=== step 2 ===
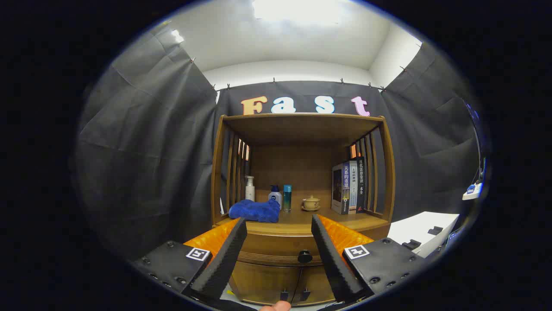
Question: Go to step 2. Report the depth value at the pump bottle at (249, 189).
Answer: 62.9 cm

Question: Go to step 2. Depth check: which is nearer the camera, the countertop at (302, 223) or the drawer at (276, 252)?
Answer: the drawer

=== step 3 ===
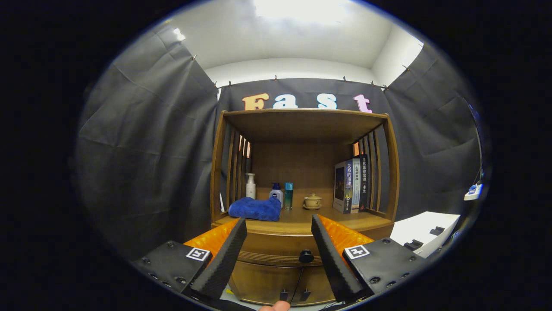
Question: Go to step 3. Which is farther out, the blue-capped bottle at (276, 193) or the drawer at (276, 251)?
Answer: the blue-capped bottle

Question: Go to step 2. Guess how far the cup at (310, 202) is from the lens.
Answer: 60.9 cm

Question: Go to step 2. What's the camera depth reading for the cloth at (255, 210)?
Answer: 42.9 cm

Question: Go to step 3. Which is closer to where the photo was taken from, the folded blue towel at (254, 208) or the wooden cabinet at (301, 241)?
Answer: the wooden cabinet

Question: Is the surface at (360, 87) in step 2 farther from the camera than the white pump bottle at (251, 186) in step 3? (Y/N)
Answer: Y

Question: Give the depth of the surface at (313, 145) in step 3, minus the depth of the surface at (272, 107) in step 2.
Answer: -44.1 cm

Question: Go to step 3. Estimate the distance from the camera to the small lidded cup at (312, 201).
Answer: 59.1 cm

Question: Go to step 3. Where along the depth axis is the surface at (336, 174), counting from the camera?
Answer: 65.2 cm

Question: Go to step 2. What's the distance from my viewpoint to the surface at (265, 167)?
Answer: 74.9 cm

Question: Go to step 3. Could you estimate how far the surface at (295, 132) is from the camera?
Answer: 58.7 cm

